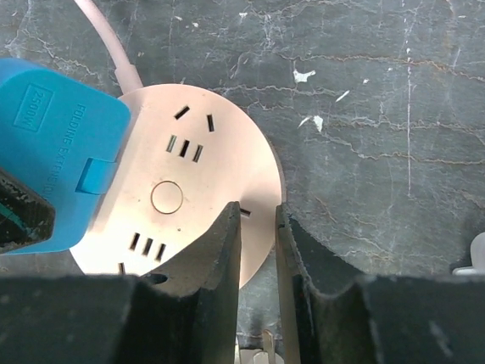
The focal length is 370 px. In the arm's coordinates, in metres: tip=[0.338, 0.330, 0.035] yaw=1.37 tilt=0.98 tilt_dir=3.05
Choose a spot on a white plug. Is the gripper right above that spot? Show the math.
White plug: at (197, 160)
Going straight down, the gripper lands at: (260, 209)
Gap right in the image ≈ -0.027 m
Gap up in the image ≈ 0.020 m
Image right, in the arm's axes = (cos(yaw), sin(yaw)) = (cos(1.37), sin(1.37)) = (0.199, 0.980)
Image up, in the arm's axes = (-sin(yaw), cos(yaw)) = (-0.980, 0.199)
Move = gap right × image right + gap up × image up = -0.027 × (0.199, 0.980) + 0.020 × (-0.980, 0.199) = (-0.025, -0.022) m
Target = tip + move = (0.338, 0.330) + (-0.025, -0.022) = (0.313, 0.308) m
Length of the move = √((-0.025)² + (-0.022)²) = 0.033 m
Lined up (within 0.02 m)? 0.033 ≥ 0.02, so no
